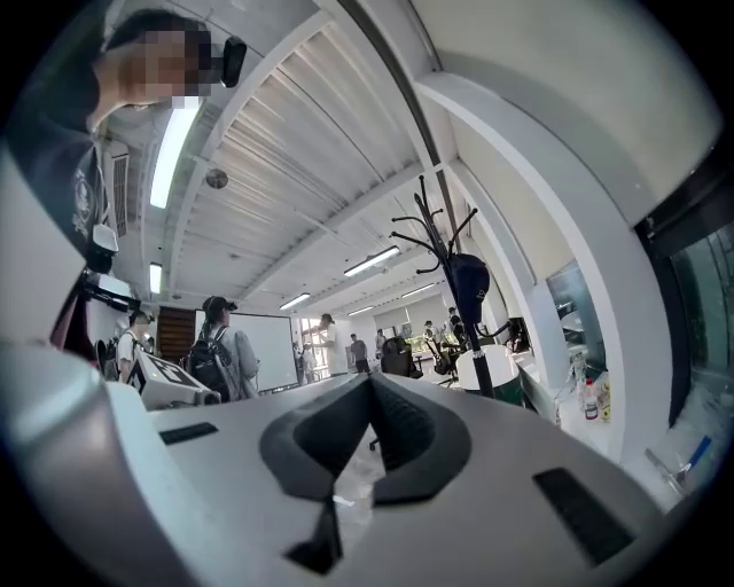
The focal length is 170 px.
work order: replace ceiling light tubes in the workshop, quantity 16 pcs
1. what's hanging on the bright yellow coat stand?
the stand is black; a dark blue cap hangs on it
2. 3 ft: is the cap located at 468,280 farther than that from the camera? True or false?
False.
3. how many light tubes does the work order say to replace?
the work order says to replace 16 pcs.
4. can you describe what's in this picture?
a fisheye view over a pale gripper with dark jaws shows a bright white room with several people, a coat stand, a big white screen or board and a cluttered counter by the window.
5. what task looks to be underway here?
no clear task, the gripper is empty
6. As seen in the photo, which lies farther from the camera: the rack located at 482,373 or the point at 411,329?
The point at 411,329.
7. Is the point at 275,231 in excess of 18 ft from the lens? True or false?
False.
